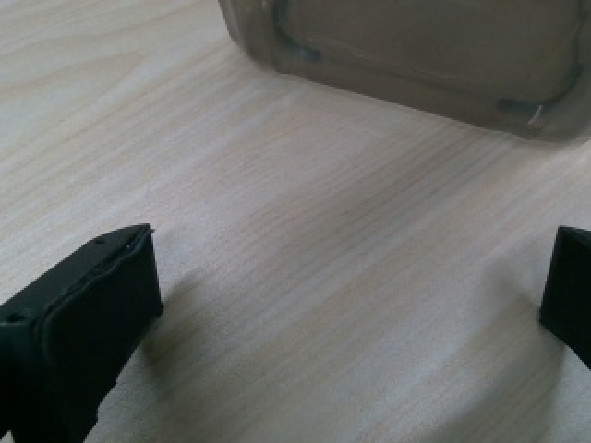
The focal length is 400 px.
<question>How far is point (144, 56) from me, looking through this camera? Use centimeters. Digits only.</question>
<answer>14.1</answer>
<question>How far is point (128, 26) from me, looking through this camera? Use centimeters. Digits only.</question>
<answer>14.8</answer>
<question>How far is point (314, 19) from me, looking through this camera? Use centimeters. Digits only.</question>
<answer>14.5</answer>
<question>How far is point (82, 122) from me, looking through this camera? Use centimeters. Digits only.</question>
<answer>13.0</answer>
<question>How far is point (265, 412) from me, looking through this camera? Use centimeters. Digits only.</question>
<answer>9.4</answer>
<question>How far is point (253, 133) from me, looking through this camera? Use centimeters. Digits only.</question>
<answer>12.7</answer>
